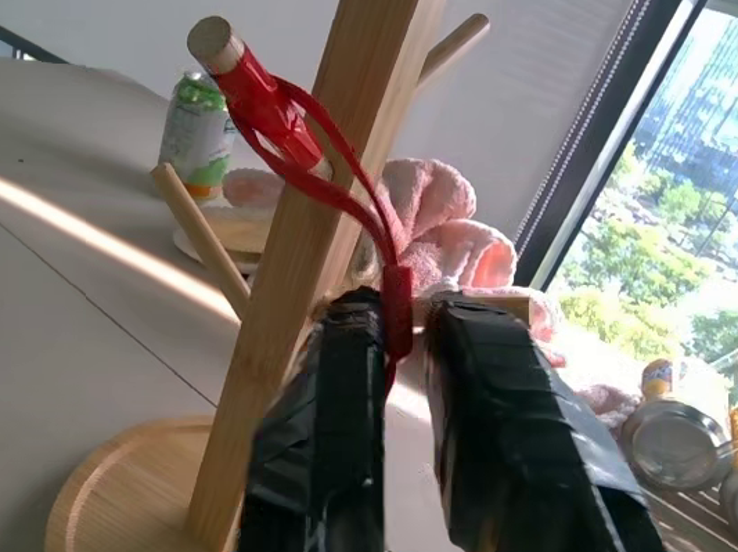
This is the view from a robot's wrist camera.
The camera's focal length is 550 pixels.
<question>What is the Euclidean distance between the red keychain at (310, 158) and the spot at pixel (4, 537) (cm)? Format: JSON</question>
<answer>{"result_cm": 19.5}</answer>
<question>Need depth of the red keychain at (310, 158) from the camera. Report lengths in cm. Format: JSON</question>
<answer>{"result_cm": 12.6}</answer>
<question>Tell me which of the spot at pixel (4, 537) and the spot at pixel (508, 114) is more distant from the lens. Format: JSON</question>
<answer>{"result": "spot at pixel (508, 114)"}</answer>
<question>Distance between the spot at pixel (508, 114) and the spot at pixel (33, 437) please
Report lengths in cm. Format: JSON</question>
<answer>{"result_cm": 63.1}</answer>
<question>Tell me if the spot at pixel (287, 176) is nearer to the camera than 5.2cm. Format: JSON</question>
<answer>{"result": false}</answer>
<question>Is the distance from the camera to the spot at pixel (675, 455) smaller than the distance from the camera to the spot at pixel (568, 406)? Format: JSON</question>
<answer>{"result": false}</answer>
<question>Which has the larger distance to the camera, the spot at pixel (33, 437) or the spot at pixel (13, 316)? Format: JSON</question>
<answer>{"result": "spot at pixel (13, 316)"}</answer>
